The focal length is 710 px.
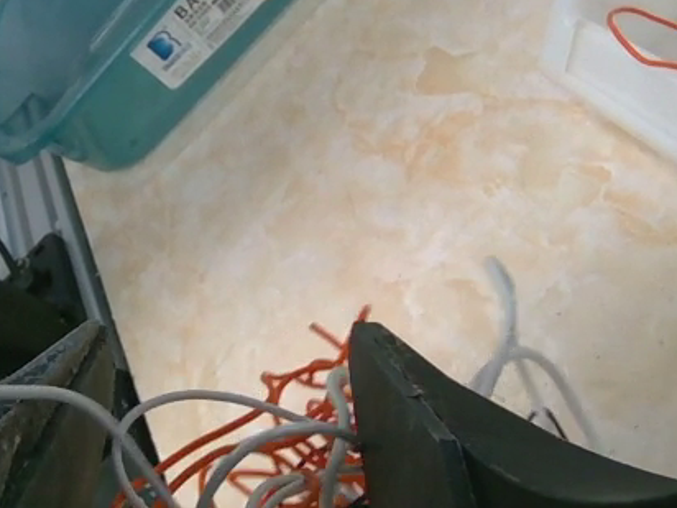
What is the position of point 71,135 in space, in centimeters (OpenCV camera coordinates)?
(-17.2, -7.6, 43.8)

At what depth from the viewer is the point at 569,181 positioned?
30.7 cm

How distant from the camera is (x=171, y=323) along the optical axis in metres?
0.410

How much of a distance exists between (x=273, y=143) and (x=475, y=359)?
19.2 centimetres

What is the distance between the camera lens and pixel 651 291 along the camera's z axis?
271 mm

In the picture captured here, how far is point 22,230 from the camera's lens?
1.832 ft

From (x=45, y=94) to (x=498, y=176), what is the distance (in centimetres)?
44.6

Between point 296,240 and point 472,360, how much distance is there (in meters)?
0.124

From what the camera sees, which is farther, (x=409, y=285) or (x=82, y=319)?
(x=82, y=319)

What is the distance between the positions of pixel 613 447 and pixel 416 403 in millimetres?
182

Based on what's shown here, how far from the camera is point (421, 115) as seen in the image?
36.8 cm

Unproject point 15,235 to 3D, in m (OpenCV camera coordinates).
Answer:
(-0.267, -0.015, 0.559)

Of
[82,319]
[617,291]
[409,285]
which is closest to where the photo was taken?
[617,291]

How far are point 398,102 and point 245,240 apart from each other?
114mm

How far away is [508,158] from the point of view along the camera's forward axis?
0.328m

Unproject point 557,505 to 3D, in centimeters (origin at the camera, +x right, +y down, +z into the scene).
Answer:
(1.6, 1.9, 5.7)

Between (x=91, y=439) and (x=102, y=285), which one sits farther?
(x=102, y=285)

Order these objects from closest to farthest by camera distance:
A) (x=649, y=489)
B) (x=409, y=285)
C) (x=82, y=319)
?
1. (x=649, y=489)
2. (x=409, y=285)
3. (x=82, y=319)

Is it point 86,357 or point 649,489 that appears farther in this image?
point 86,357

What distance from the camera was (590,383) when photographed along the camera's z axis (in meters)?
0.269

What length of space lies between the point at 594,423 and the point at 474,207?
107mm

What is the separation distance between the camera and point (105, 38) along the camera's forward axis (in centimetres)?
60.4

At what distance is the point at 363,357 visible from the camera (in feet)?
0.443
